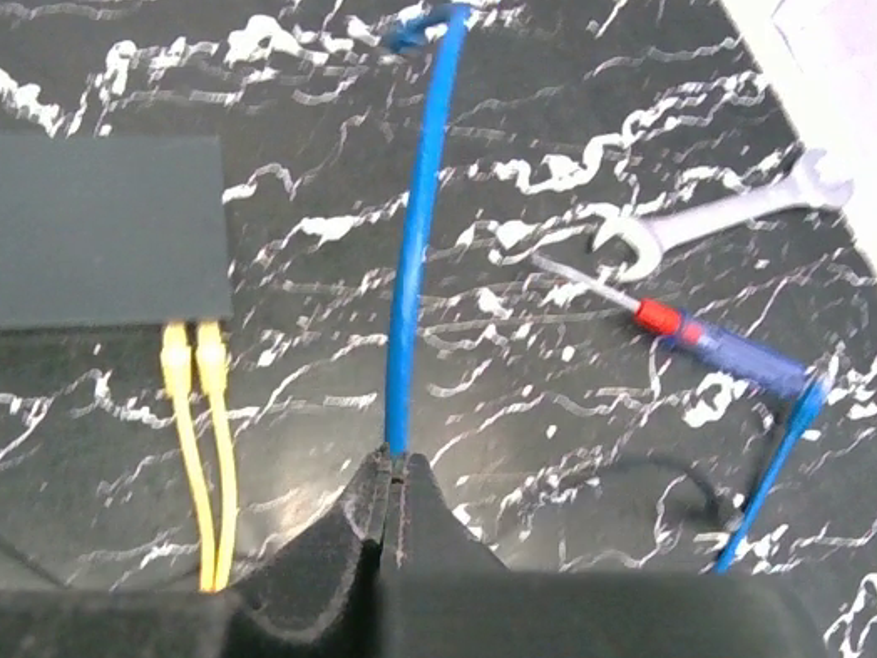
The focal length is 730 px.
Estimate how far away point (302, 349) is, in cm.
38.6
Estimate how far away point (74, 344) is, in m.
0.355
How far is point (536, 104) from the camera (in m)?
0.469
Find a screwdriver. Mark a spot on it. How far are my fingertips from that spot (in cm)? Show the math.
Where the fingertips would meet: at (393, 468), depth ≈ 14.9 cm
Screwdriver: at (728, 350), depth ≈ 43.9 cm
Ahead = object depth − fingertip depth = 43.9 − 14.9 = 29.0 cm
Right of the fingertips ≈ 18.8 cm
Down from the fingertips ≈ -3.7 cm
Distance = √(ahead² + right² + down²) = √(29.0² + 18.8² + (-3.7)²) = 34.8 cm
